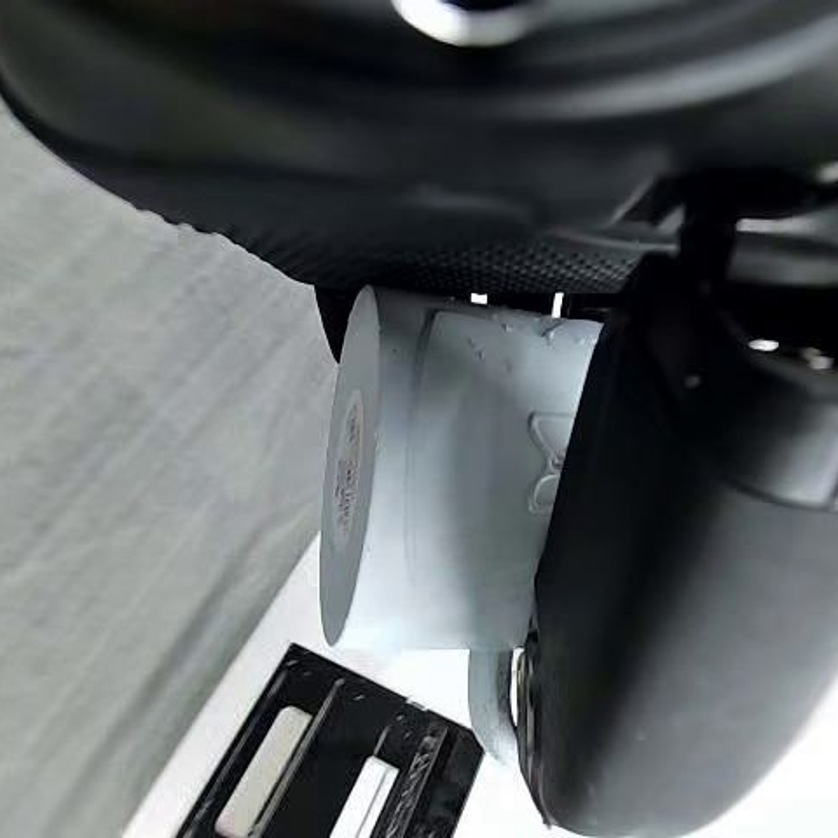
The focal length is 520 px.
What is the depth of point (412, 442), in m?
0.07
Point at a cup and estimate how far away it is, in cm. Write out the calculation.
Location: (442, 491)
Edges: (419, 649), (476, 302)
Size in pixels = √((476 − 419)² + (649 − 302)²) = 352 px
True size ≈ 5.3 cm
Depth = focal length × true size / size in pixels = 520 × 5.3 / 352 = 7.8 cm
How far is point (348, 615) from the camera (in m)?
0.07
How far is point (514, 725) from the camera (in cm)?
8.0
